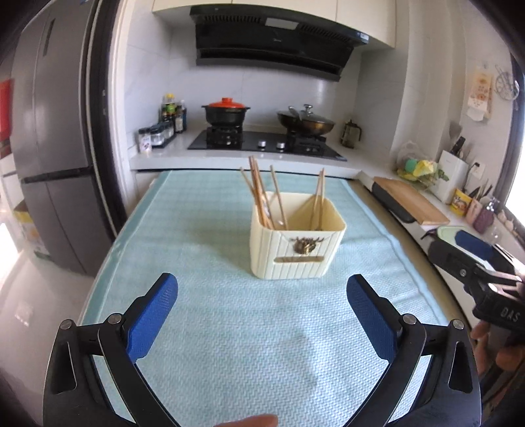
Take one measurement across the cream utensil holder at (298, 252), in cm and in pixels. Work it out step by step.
True size ~ 17.7 cm
Edge pixels: (295, 278), (300, 193)
Size in the image = sqrt((300 - 295)**2 + (278 - 193)**2) = 85 px
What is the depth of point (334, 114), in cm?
121.9
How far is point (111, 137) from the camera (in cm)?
57.4
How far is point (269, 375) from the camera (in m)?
0.23
